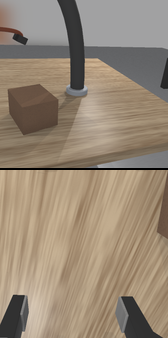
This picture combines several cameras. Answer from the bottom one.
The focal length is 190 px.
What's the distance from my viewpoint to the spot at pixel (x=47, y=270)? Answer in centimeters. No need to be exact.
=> That's 23 centimeters.
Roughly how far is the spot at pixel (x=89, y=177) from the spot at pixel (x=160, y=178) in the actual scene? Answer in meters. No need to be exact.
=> About 0.07 meters apart.
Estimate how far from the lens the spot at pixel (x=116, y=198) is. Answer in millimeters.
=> About 201 millimeters from the camera.
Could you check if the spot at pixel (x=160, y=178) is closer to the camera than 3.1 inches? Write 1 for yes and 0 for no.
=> 0
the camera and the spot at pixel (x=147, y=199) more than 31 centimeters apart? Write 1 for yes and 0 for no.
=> 0
